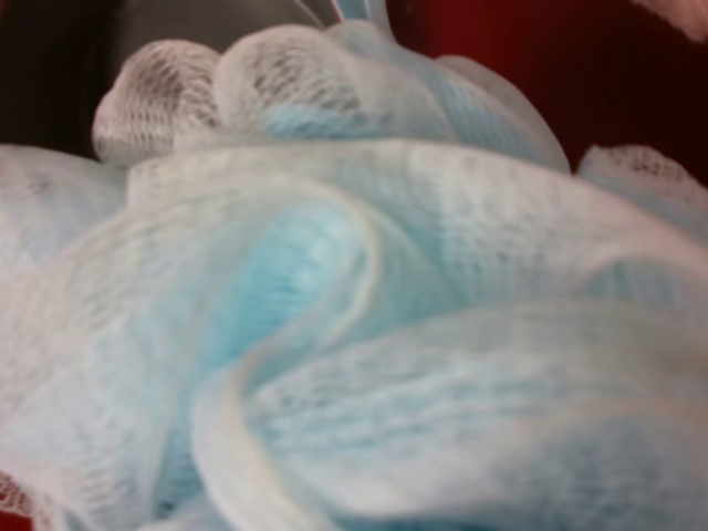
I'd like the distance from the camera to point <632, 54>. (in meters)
0.301 metres.
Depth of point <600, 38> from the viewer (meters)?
0.301 metres.
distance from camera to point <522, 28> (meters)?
0.304 metres.
